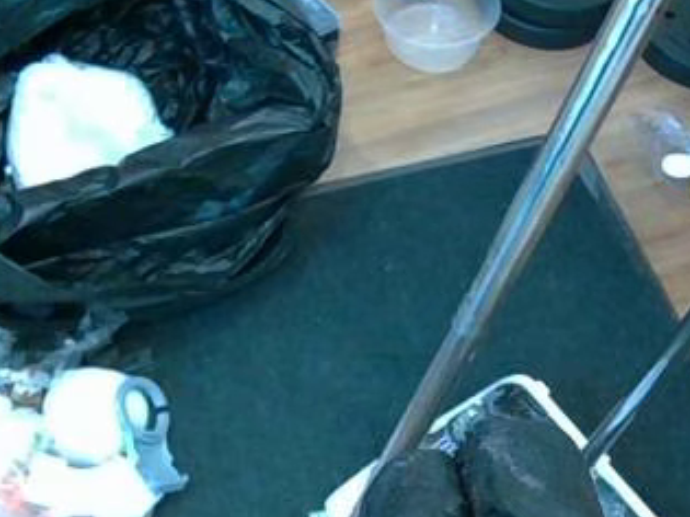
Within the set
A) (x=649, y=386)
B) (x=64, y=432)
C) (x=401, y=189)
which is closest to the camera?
(x=649, y=386)

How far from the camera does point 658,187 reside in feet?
3.336

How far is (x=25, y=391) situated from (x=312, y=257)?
30.9 centimetres

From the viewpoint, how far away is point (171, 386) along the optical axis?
85.5 centimetres

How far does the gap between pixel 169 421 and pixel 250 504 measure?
0.113 m

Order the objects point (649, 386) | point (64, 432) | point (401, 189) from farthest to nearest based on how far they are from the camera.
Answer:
point (401, 189)
point (64, 432)
point (649, 386)

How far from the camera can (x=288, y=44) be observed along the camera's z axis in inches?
32.84

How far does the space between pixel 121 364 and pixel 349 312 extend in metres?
0.227

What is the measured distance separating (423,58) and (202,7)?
1.001 ft

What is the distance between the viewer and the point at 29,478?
2.454 feet

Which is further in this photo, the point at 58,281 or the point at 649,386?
the point at 58,281

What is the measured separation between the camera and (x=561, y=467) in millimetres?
82

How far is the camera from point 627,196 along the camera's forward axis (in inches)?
39.73

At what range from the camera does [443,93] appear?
1081 mm

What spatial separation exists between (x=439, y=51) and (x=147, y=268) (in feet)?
1.521

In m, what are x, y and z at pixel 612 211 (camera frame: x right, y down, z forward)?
(0.304, -0.053, 0.985)

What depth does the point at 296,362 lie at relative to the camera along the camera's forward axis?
34.26 inches

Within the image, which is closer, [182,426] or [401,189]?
[182,426]

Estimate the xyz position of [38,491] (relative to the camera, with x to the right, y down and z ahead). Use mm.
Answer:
(-254, 196, 744)

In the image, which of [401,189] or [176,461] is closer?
[176,461]

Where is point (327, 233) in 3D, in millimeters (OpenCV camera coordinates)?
(-16, -25, 954)

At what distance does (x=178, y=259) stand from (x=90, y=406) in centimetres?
15.6

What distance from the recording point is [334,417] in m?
0.842
